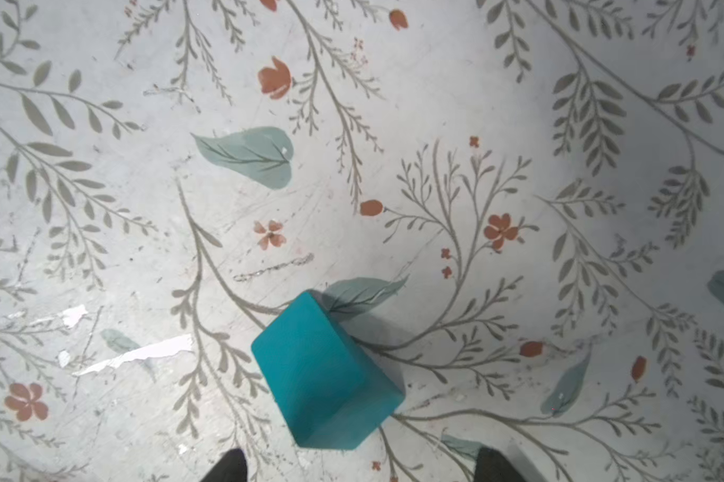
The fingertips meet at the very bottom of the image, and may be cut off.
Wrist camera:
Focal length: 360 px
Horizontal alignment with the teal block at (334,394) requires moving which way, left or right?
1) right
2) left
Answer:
2)
